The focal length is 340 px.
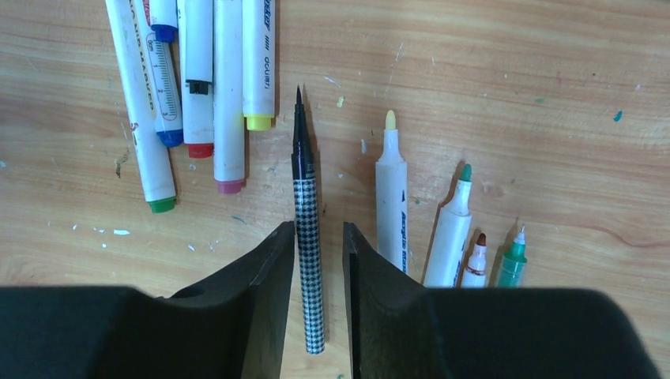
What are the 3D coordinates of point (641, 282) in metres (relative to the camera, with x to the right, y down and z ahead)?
(0.129, 0.039, 0.140)

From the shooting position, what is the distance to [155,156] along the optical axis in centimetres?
15.0

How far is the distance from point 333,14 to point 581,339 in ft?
0.445

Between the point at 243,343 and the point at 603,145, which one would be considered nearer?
the point at 243,343

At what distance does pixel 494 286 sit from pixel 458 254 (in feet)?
0.084

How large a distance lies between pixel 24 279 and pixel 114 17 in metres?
0.152

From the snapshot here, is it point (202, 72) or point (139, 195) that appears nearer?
point (202, 72)

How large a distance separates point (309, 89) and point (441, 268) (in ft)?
0.308

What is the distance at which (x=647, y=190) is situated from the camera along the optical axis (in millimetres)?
132

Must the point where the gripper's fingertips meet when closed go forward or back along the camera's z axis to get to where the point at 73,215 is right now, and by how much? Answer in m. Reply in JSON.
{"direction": "forward", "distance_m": 0.023}

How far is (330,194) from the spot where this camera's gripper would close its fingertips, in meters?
0.017

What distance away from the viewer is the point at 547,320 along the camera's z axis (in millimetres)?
32

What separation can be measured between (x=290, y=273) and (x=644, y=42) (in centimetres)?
15.6

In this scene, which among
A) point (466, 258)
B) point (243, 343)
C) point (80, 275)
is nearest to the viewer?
point (243, 343)

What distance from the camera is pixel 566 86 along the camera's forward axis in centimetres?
12.9

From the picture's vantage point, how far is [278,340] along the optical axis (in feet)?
0.348

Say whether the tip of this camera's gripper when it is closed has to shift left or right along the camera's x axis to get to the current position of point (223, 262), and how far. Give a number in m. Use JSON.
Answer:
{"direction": "left", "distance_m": 0.047}

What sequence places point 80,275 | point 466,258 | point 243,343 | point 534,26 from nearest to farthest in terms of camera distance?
point 243,343
point 534,26
point 466,258
point 80,275

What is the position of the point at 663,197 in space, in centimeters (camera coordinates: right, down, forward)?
(13.0, 0.4, 13.2)

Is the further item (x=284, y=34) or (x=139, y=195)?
(x=139, y=195)

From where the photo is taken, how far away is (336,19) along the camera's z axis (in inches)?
5.34

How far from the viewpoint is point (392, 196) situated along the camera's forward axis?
13.9cm

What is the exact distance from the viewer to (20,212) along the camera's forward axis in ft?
0.579

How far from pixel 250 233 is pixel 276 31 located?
0.295 ft

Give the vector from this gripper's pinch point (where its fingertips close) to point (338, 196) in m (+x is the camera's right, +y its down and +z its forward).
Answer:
(0.009, -0.016, 0.001)

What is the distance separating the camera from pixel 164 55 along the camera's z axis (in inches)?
5.44

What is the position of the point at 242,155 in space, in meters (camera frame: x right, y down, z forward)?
(-0.039, -0.014, 0.148)
